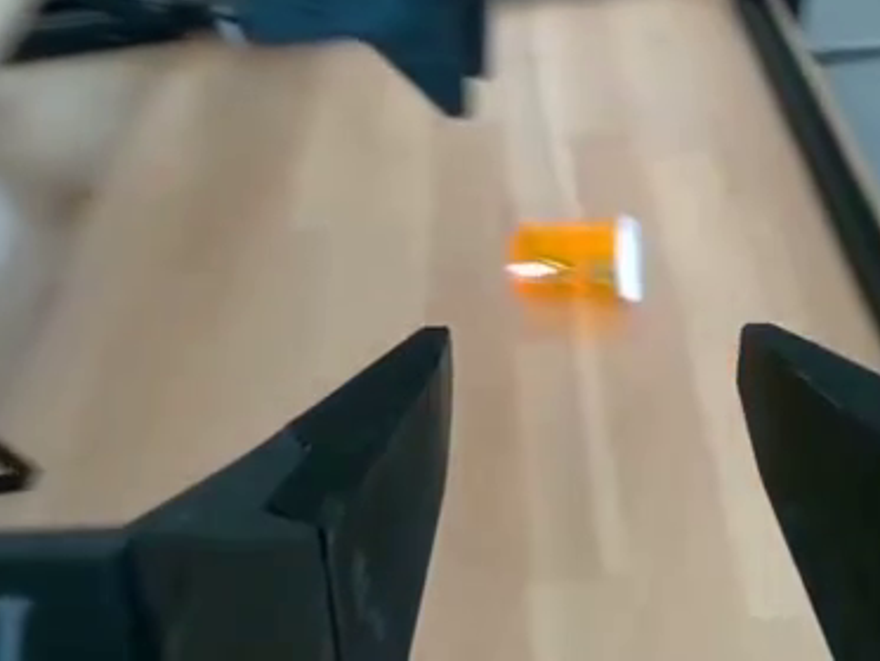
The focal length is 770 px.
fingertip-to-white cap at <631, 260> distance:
33.2 cm
